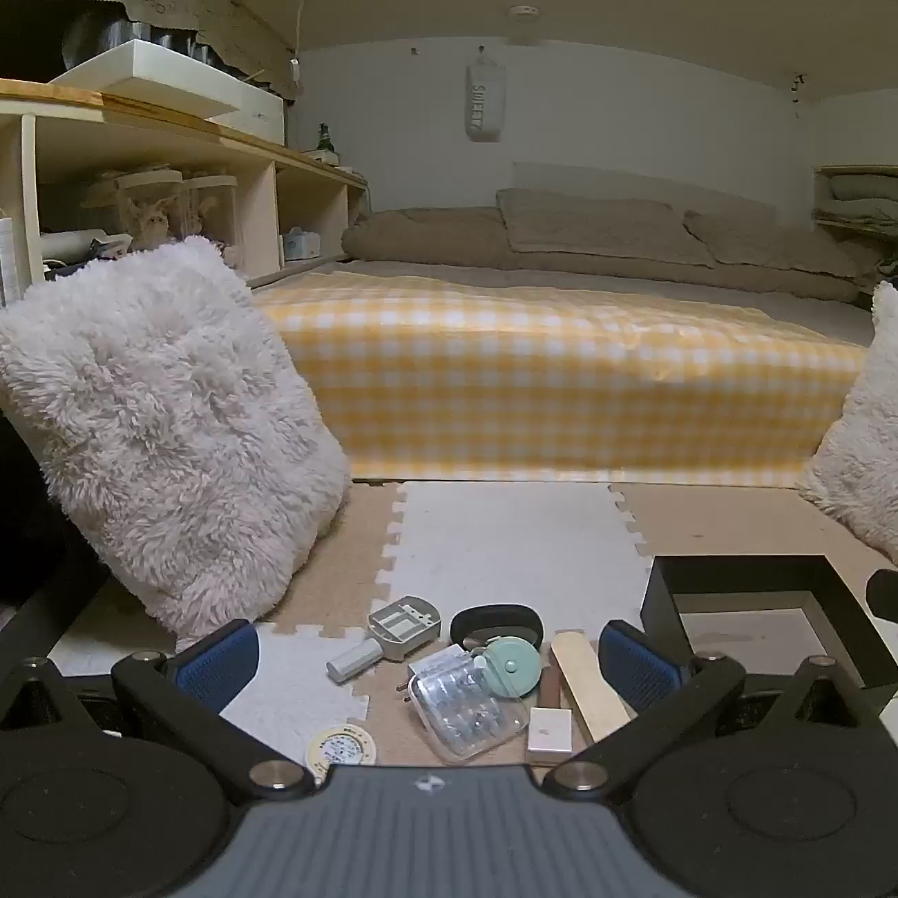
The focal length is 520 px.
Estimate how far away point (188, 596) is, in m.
0.40
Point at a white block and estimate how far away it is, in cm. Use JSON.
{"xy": [549, 733], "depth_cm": 32.7}
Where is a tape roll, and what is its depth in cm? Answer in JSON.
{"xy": [342, 750], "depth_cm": 32.5}
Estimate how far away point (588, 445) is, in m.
0.66
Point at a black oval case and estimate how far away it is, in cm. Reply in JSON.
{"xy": [497, 624], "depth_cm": 42.2}
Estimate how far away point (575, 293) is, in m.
0.87
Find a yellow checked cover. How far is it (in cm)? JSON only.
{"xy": [561, 372], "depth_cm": 58.4}
